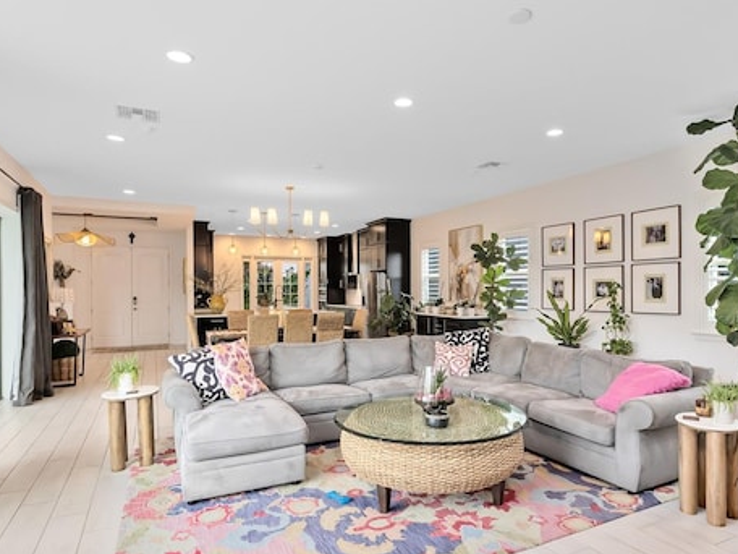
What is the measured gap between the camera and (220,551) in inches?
102

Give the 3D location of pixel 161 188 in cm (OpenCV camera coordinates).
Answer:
(-290, -123, 725)

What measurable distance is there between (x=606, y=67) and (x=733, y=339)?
2.55m

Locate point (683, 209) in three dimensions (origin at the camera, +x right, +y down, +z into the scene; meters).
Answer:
(3.26, -0.69, 5.03)

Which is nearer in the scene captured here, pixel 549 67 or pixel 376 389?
pixel 549 67

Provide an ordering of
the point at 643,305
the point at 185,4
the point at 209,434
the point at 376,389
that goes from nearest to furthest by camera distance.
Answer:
the point at 185,4 → the point at 209,434 → the point at 376,389 → the point at 643,305

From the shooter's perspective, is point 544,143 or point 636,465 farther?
point 544,143

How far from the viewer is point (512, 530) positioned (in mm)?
2688

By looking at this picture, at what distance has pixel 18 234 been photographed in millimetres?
6176

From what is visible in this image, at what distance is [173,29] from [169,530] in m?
2.77

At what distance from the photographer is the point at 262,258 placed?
13.8m

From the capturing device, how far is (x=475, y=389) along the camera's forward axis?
441cm

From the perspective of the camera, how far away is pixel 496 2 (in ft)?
8.29

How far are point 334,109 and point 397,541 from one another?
10.3 ft

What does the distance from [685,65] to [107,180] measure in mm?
6510

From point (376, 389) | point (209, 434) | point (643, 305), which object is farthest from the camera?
point (643, 305)

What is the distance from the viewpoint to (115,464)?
148 inches

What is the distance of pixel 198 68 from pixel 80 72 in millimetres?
789

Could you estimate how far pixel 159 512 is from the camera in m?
3.05

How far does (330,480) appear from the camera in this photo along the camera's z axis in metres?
3.48

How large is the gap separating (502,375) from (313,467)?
216cm

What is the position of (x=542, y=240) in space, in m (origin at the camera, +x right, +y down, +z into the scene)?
(2.42, -0.50, 6.84)
